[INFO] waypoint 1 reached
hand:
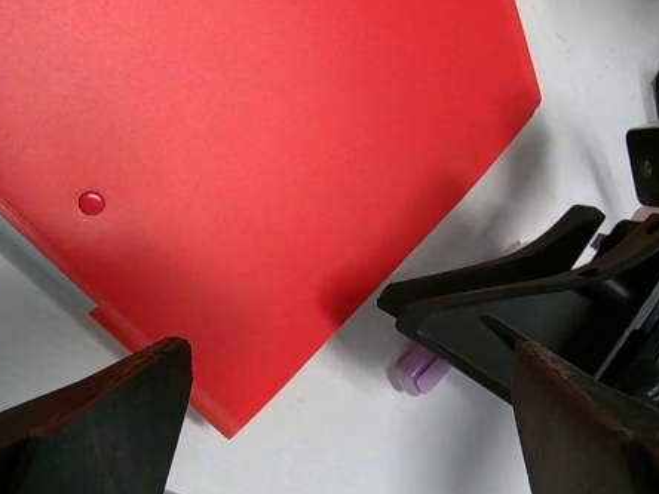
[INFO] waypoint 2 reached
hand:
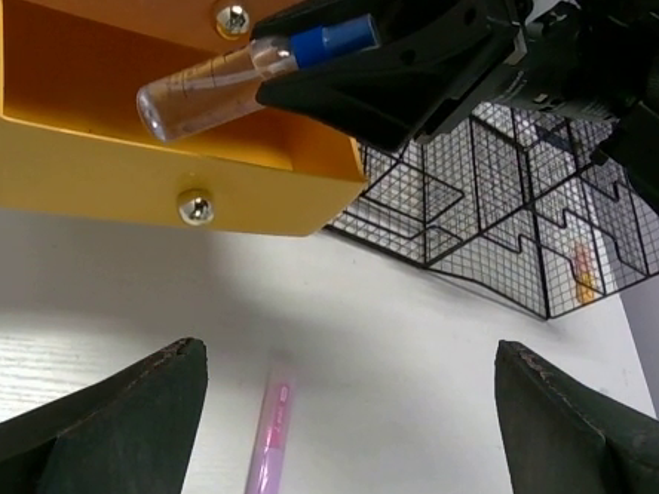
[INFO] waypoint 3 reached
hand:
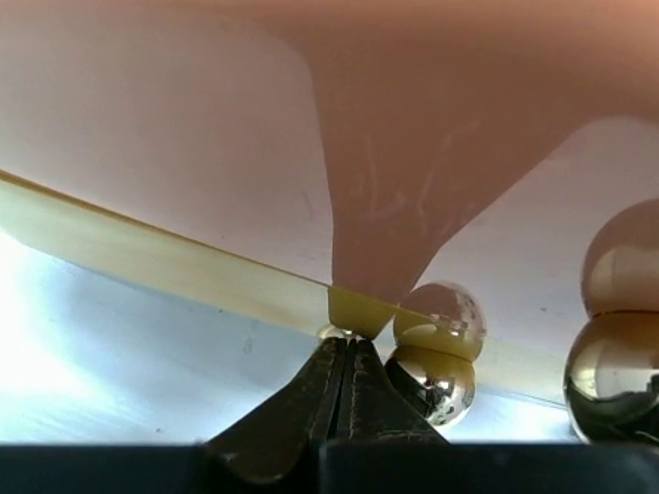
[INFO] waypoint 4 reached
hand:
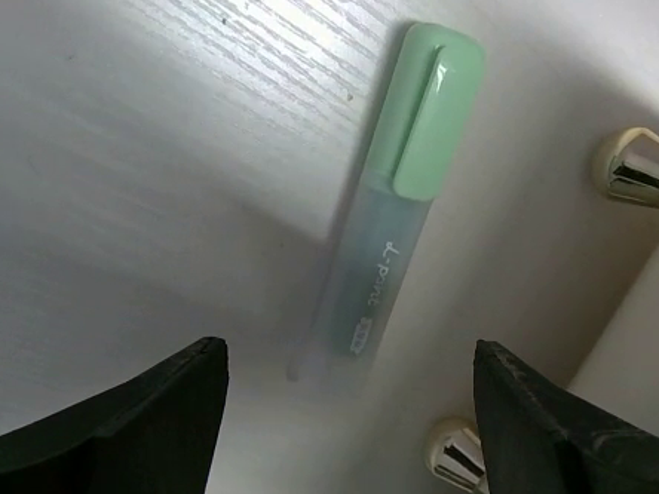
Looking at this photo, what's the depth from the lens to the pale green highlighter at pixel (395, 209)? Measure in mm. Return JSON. {"answer_mm": 167}
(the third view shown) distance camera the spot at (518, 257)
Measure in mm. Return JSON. {"answer_mm": 76}
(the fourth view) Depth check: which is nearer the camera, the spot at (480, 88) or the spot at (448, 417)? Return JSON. {"answer": "spot at (480, 88)"}
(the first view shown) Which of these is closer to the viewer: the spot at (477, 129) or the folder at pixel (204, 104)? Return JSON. {"answer": "folder at pixel (204, 104)"}
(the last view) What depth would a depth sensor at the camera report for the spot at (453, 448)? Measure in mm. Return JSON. {"answer_mm": 220}
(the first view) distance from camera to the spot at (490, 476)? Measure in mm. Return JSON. {"answer_mm": 418}
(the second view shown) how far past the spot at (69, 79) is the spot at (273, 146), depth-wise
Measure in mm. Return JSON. {"answer_mm": 76}
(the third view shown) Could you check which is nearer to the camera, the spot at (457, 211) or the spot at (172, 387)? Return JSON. {"answer": "spot at (457, 211)"}
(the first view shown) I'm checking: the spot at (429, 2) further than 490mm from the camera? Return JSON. {"answer": false}
